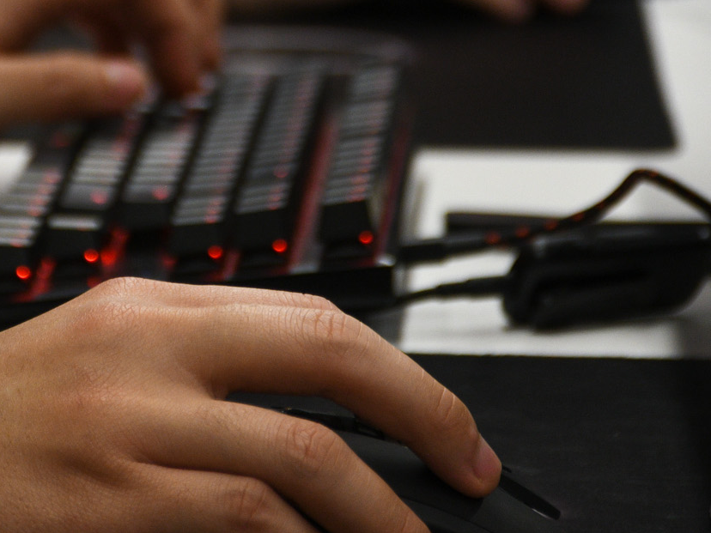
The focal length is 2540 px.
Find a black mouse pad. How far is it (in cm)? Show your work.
Pixel: (530, 75)
Edges: (340, 19), (663, 99)
Size in pixels = √((663 - 340)² + (99 - 19)²) = 333 px
Real size ≈ 12.5 cm
Depth = focal length × real size / size in pixels = 2540 × 12.5 / 333 = 95.3 cm
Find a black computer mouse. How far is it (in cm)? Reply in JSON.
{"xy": [433, 500], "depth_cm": 63.7}
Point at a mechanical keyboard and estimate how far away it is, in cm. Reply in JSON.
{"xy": [218, 182], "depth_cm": 80.0}
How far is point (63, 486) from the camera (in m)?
0.64
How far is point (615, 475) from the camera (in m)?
0.68
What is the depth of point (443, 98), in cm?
93.8
